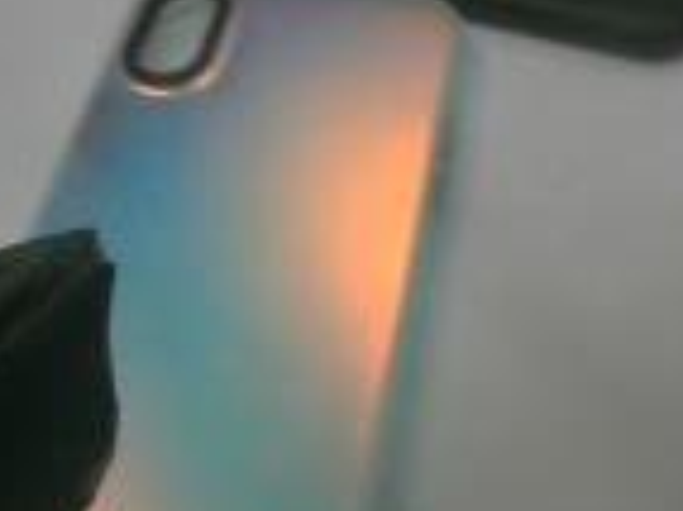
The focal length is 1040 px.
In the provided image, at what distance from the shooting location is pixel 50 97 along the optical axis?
232 mm

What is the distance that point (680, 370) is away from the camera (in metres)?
0.184

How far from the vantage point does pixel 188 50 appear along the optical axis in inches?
8.77

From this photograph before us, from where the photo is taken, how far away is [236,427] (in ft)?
0.605

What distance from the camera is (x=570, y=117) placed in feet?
0.710

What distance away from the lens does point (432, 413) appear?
0.607ft

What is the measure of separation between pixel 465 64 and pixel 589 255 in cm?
5.4

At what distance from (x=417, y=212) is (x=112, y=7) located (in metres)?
0.095

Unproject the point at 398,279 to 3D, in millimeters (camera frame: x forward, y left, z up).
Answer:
(193, -11, -4)

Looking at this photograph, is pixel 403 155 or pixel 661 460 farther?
pixel 403 155

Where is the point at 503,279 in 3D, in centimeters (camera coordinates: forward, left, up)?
(19.8, -3.2, -0.5)

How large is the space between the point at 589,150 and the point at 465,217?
0.101 feet

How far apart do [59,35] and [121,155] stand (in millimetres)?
48

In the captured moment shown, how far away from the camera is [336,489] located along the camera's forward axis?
0.584ft

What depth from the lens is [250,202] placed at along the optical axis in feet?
0.673

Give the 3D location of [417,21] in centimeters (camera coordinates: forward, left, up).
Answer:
(22.3, -1.7, 5.1)

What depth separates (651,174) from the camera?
0.207 metres

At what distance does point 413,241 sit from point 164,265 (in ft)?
0.153

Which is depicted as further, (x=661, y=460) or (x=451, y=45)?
(x=451, y=45)

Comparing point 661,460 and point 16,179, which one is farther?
point 16,179
